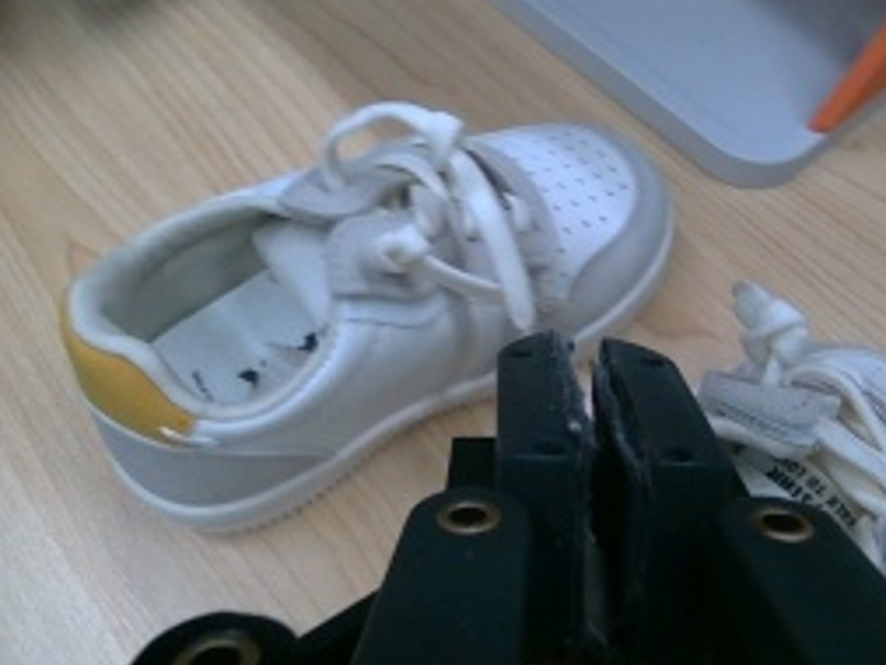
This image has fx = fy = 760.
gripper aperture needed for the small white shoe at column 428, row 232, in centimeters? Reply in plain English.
Best guess: 6.3 centimetres.
